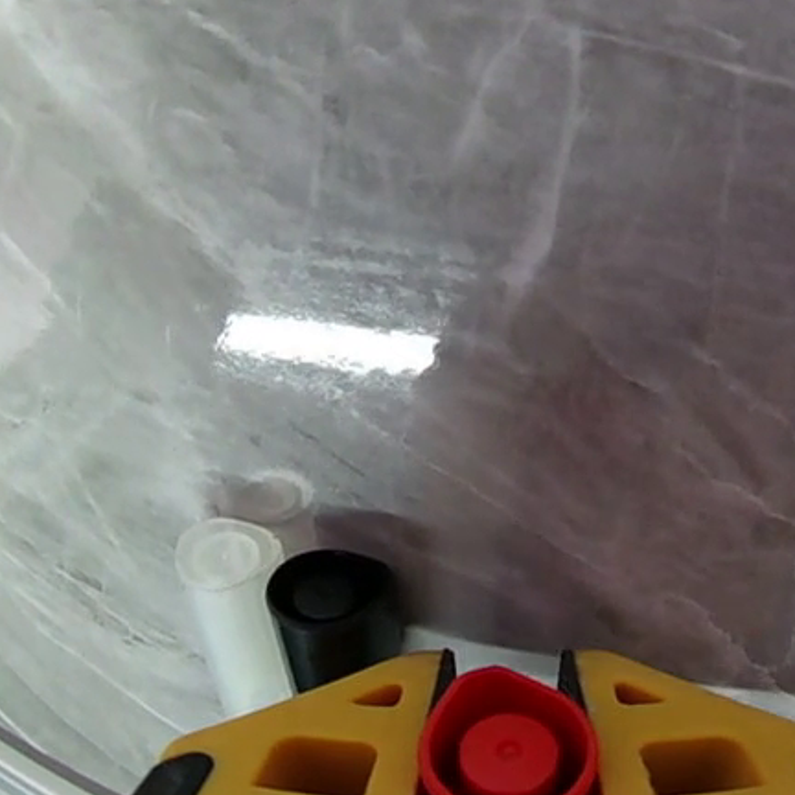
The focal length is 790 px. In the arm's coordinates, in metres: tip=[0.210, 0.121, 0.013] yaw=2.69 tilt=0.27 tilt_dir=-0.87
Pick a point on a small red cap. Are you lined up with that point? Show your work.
Small red cap: pixel (510, 753)
Going straight down, the gripper lands at: (533, 638)
Gap right in the image ≈ 0.005 m, after correcting for the viewing angle (in raw pixels, the point is left of the landing spot)
Gap up in the image ≈ 0.016 m, after correcting for the viewing angle (in raw pixels, the point is below the landing spot)
Image right, in the arm's axes = (cos(yaw), sin(yaw)) = (cos(2.69), sin(2.69)) = (-0.900, 0.436)
Image up, in the arm's axes = (-sin(yaw), cos(yaw)) = (-0.436, -0.900)
Move = gap right × image right + gap up × image up = 0.005 × (-0.900, 0.436) + 0.016 × (-0.436, -0.900) = (-0.011, -0.012) m
Goal = tip + move = (0.210, 0.121) + (-0.011, -0.012) = (0.199, 0.109) m
Distance to move = √((-0.011)² + (-0.012)²) = 0.016 m
Lined up (within 0.02 m)? 0.016 < 0.02, so yes
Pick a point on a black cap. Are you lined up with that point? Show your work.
Black cap: pixel (332, 597)
Going straight down, the gripper lands at: (533, 638)
Gap right in the image ≈ -0.024 m
Gap up in the image ≈ 0.010 m
Image right, in the arm's axes = (cos(yaw), sin(yaw)) = (cos(2.69), sin(2.69)) = (-0.900, 0.436)
Image up, in the arm's axes = (-sin(yaw), cos(yaw)) = (-0.436, -0.900)
Move = gap right × image right + gap up × image up = -0.024 × (-0.900, 0.436) + 0.010 × (-0.436, -0.900) = (0.017, -0.019) m
Goal = tip + move = (0.210, 0.121) + (0.017, -0.019) = (0.227, 0.102) m
Distance to move = √(0.017² + (-0.019)²) = 0.025 m
Lined up (within 0.02 m)? 0.025 ≥ 0.02, so no
